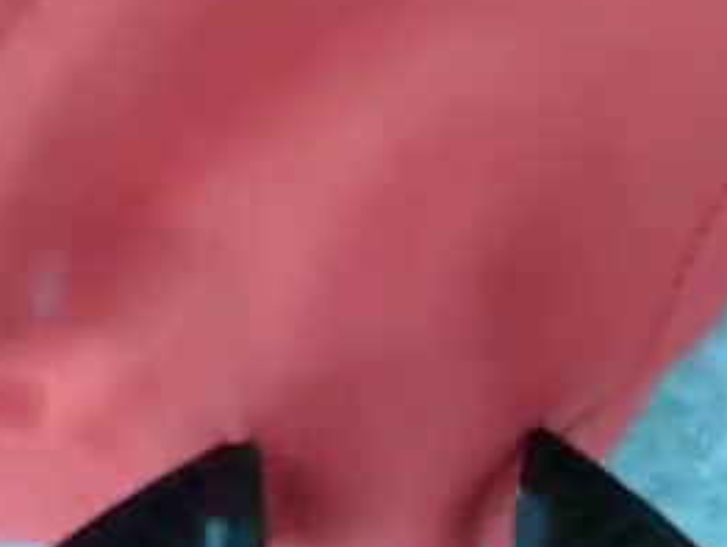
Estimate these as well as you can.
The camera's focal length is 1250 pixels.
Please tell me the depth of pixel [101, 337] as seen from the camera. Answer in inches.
4.9 inches
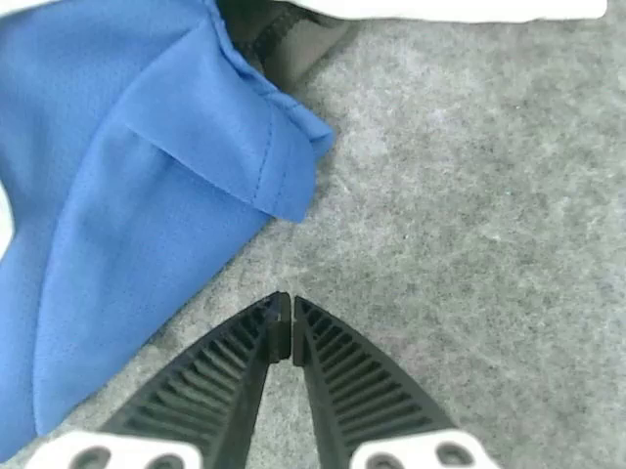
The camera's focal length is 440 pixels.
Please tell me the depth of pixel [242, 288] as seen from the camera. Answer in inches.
5.5 inches
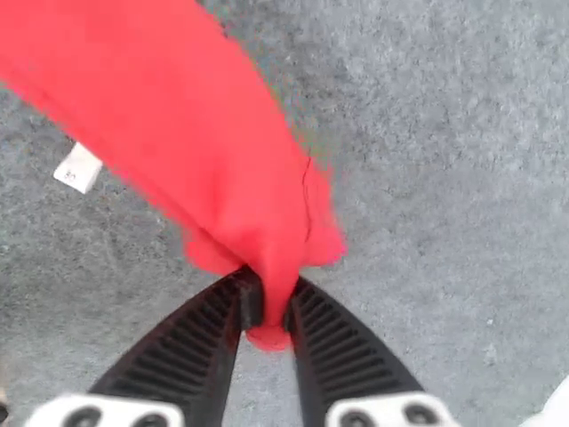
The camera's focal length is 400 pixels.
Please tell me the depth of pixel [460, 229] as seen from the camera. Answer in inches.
12.9 inches
